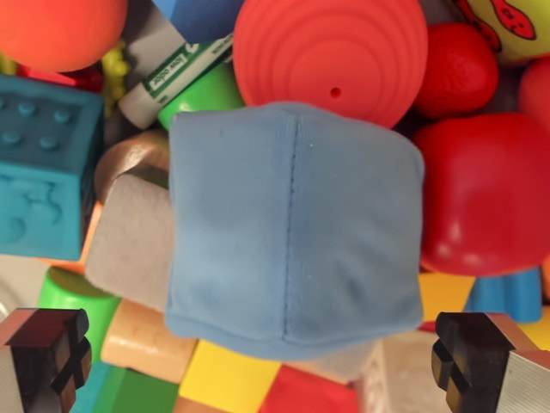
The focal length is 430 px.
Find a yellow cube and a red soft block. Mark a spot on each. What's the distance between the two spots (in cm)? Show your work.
Yellow cube: pixel (226, 380), depth ≈ 23.1 cm
Red soft block: pixel (298, 391), depth ≈ 25.1 cm
Difference in the image plane ≈ 4.1 cm
Depth difference = 25.1 - 23.1 = 2.0 cm
Straight-line distance = sqrt(difference in the image plane^2 + depth difference^2) = sqrt(4.1^2 + 2.0^2) = 4.6 cm
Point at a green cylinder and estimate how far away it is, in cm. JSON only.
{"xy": [65, 290], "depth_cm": 22.2}
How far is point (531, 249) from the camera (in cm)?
18.6
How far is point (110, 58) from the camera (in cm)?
21.6
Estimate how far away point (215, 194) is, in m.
0.142
